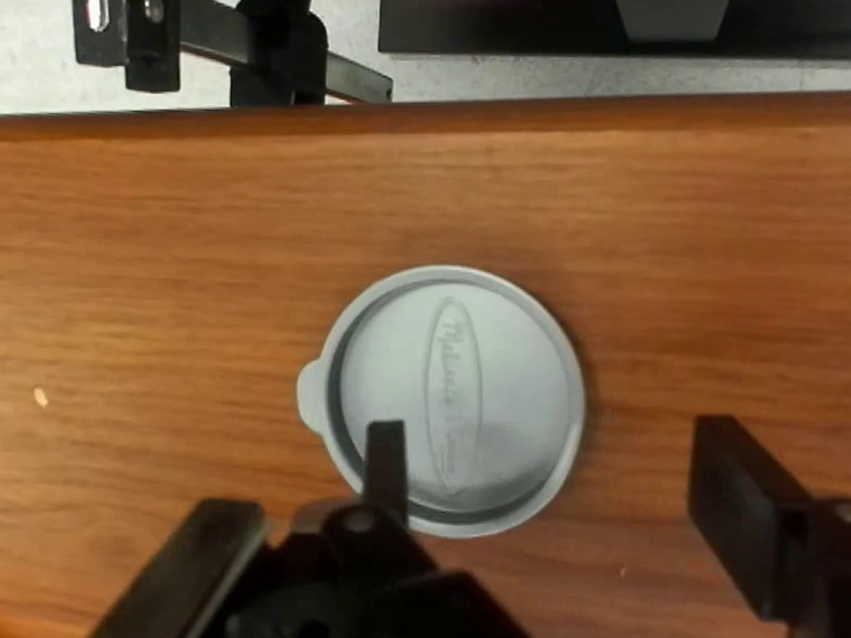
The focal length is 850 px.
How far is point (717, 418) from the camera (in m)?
0.173
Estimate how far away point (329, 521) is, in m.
0.124
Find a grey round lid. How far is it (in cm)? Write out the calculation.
Pixel: (447, 356)
Endpoints: (338, 319), (566, 477)
Apparent size = sqrt((566 - 338)^2 + (477 - 319)^2) = 277 px
Physical size: about 6.6 cm
Distance = focal length * physical size / apparent size = 850 * 6.6 / 277 = 20.3 cm
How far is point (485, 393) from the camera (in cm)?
20.1
